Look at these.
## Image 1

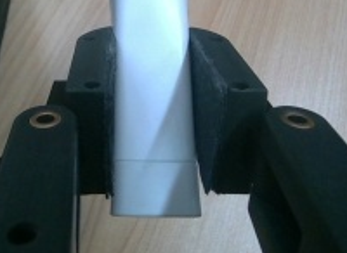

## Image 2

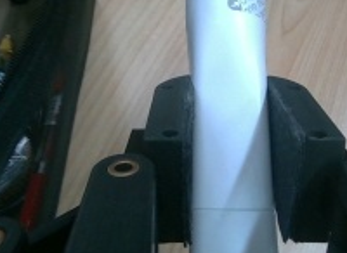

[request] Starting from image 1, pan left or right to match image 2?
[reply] left
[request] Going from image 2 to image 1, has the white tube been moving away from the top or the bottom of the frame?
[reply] the bottom
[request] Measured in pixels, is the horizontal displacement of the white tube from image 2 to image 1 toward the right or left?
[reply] left
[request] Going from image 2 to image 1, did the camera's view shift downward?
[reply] yes
